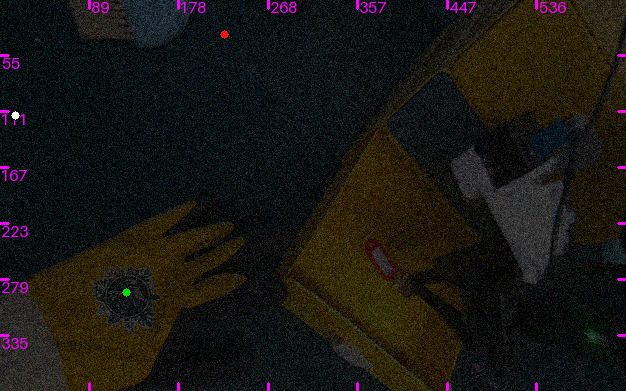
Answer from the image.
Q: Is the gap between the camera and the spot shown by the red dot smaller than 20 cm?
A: No
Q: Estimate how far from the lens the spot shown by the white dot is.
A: 24.9 cm
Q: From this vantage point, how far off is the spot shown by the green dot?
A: 21.8 cm
